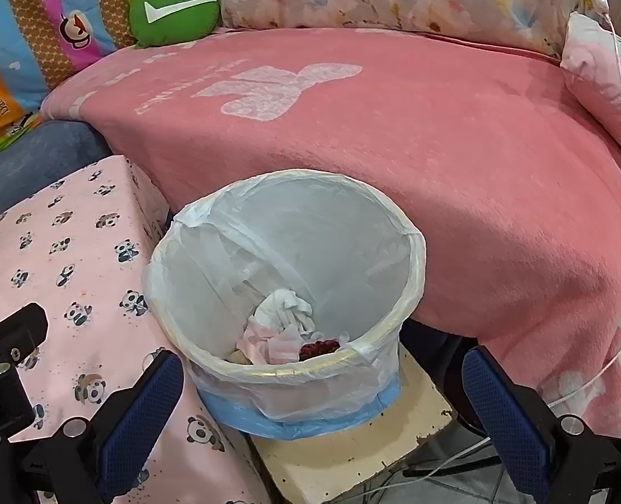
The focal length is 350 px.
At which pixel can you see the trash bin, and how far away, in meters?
[288, 275], 0.463 meters

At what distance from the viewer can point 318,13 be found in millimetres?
880

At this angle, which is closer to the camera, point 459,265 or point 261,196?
point 459,265

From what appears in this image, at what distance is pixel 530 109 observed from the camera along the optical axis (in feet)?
1.376

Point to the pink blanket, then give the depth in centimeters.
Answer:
[433, 152], 35.3 centimeters

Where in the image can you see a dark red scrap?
(319, 349)

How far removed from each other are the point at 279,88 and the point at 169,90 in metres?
0.235

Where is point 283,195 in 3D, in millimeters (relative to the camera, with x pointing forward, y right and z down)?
(392, -30, -65)

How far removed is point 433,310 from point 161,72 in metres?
0.776

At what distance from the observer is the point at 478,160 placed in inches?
13.41

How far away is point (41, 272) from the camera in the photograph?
12.79 inches

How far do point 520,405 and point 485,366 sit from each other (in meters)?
0.020

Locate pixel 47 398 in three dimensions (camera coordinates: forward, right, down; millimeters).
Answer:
(217, -231, 124)

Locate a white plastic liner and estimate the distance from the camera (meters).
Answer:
(221, 242), 0.373 meters

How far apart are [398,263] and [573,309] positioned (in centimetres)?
18.9

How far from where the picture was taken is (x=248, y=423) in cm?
26.2

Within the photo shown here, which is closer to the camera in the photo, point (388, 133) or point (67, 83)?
point (388, 133)

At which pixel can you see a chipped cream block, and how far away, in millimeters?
(355, 448), 393 millimeters

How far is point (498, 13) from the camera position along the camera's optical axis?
23.44 inches

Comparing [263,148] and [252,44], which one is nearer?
[263,148]

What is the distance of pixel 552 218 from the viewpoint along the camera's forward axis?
0.276m

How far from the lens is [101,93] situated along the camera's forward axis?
2.274 ft
